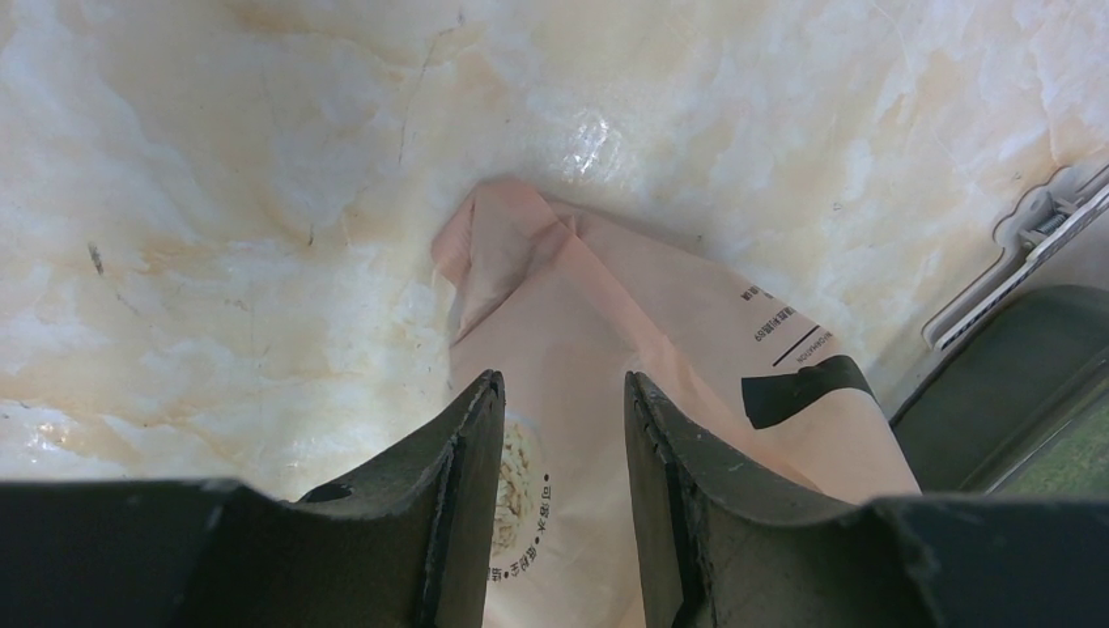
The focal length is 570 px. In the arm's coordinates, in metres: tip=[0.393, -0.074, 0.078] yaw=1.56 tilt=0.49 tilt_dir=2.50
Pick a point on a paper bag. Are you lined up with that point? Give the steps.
Paper bag: at (590, 304)
Spot straight below the gripper: (540, 345)
Error right in the image ≈ 0.015 m
Error up in the image ≈ 0.012 m
Image right, in the arm's axes = (cos(yaw), sin(yaw)) = (cos(1.56), sin(1.56)) = (0.011, 1.000)
Image up, in the arm's axes = (-sin(yaw), cos(yaw)) = (-1.000, 0.011)
Move = error right · image right + error up · image up = 0.015 · (0.011, 1.000) + 0.012 · (-1.000, 0.011) = (-0.012, 0.015) m
New position = tip + move = (0.393, -0.074) + (-0.012, 0.015) = (0.381, -0.059) m
Length of the move = √((-0.012)² + 0.015²) = 0.019 m
Lined up (within 0.02 m)? 0.019 < 0.02, so yes
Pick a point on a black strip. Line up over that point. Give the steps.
Black strip: at (780, 395)
Spot straight below the gripper: (540, 345)
Error right in the image ≈ 0.061 m
Error up in the image ≈ -0.008 m
Image right, in the arm's axes = (cos(yaw), sin(yaw)) = (cos(1.56), sin(1.56)) = (0.011, 1.000)
Image up, in the arm's axes = (-sin(yaw), cos(yaw)) = (-1.000, 0.011)
Move = error right · image right + error up · image up = 0.061 · (0.011, 1.000) + (-0.008) · (-1.000, 0.011) = (0.009, 0.061) m
New position = tip + move = (0.393, -0.074) + (0.009, 0.061) = (0.402, -0.013) m
Length of the move = √(0.009² + 0.061²) = 0.062 m
Lined up already (within 0.02 m)? 0.062 ≥ 0.02, so no
